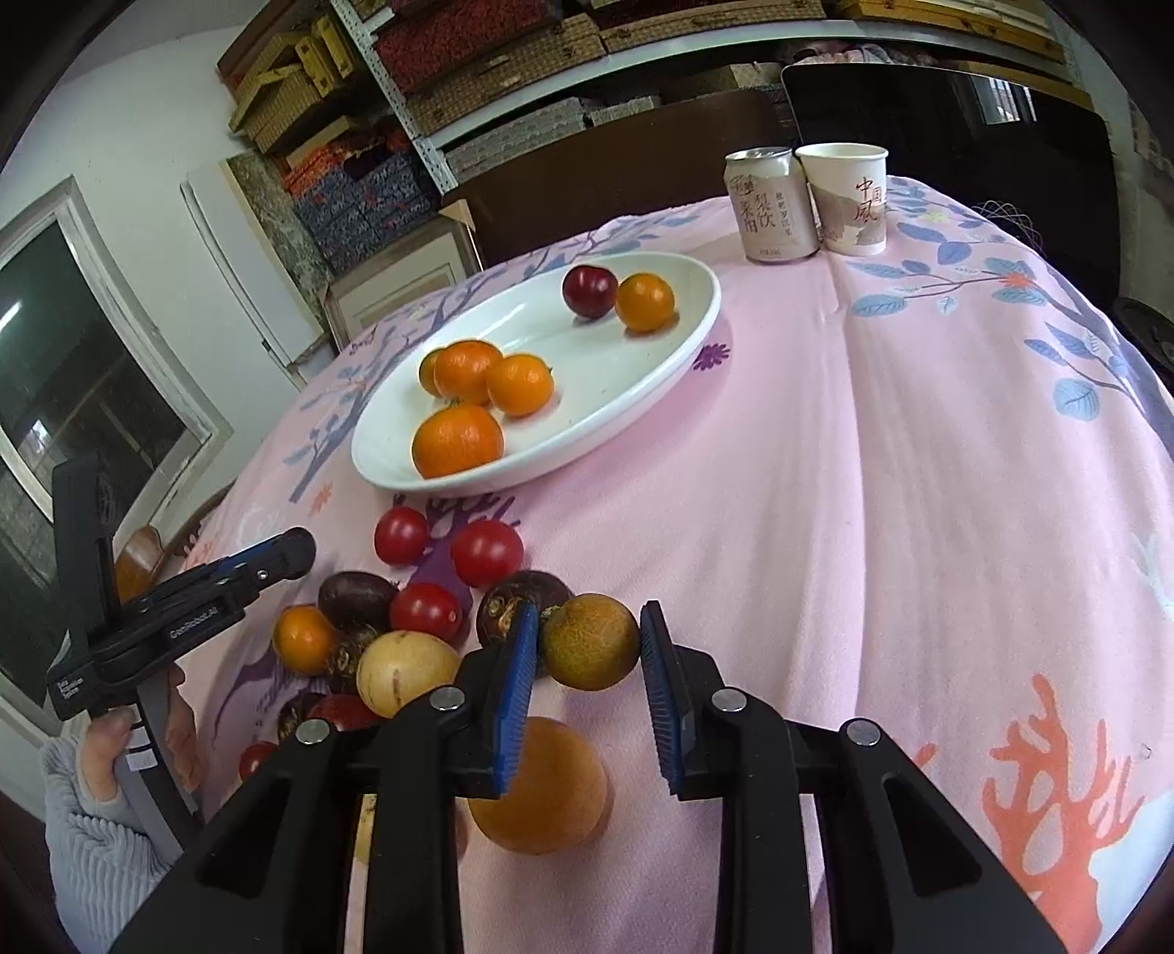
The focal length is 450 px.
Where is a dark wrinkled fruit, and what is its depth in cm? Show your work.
Location: (540, 588)
Opposite edges: (476, 622), (561, 581)
Span in pixels = sqrt((561 - 476)^2 + (622 - 581)^2) = 94 px
Actual span: about 3.5 cm
Depth = focal length * actual span / span in pixels = 450 * 3.5 / 94 = 16.8 cm
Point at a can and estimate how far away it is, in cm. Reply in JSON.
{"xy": [764, 180], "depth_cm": 24.9}
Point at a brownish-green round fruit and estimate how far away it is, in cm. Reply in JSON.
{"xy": [588, 643], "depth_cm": 11.3}
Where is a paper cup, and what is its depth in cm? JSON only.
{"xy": [845, 173], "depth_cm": 21.4}
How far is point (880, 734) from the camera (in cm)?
6.2
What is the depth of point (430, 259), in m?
1.085
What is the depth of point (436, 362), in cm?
27.2
